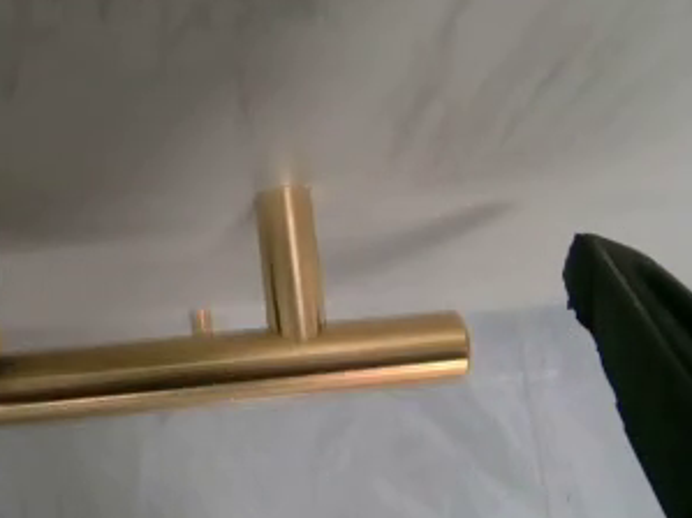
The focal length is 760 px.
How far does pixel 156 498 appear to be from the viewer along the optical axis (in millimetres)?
472

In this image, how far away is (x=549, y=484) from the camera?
0.54 metres

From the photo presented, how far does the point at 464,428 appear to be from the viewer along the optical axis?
53.0 cm

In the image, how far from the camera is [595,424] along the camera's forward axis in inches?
21.72

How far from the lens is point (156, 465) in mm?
476

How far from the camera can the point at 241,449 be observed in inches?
19.32

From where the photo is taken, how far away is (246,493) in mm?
486

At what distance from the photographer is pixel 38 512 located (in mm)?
453
